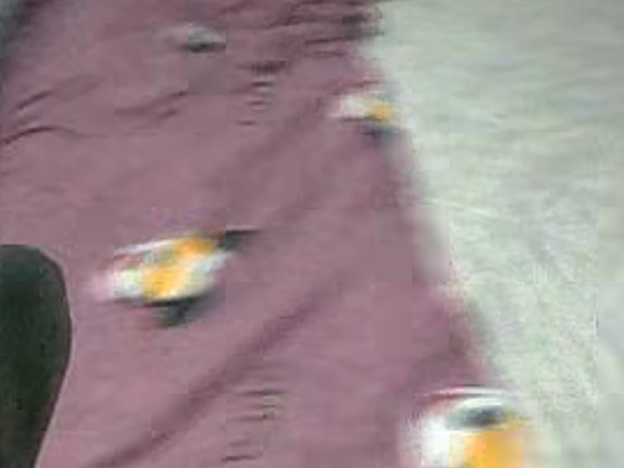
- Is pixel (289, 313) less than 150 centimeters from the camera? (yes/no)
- Yes
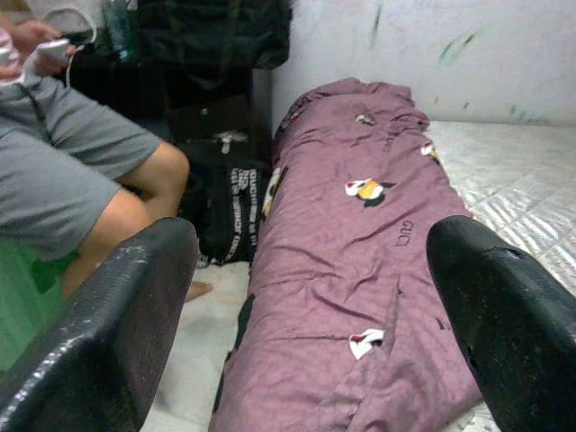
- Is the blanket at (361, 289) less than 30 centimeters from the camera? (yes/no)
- No
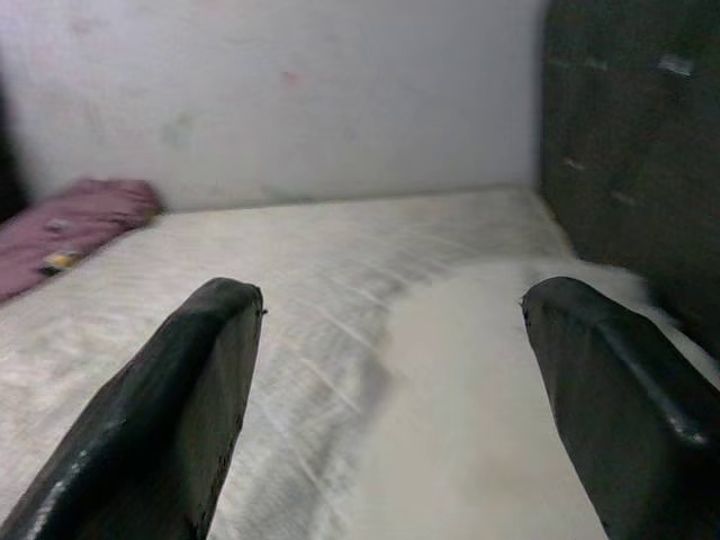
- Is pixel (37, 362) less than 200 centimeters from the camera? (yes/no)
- Yes
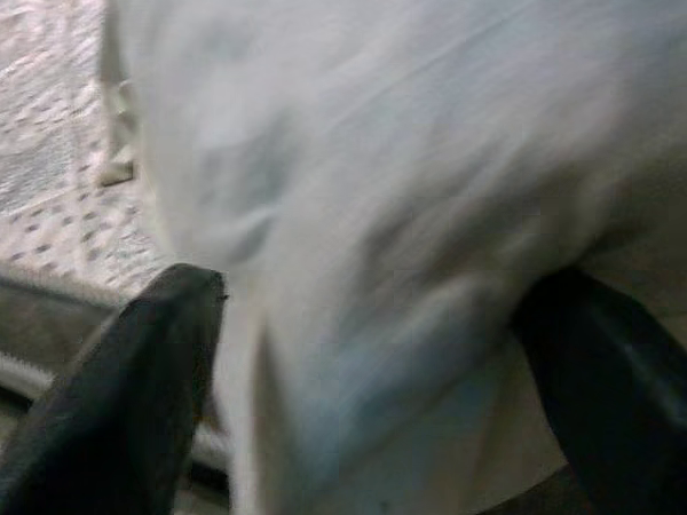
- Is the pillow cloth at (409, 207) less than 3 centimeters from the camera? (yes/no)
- No
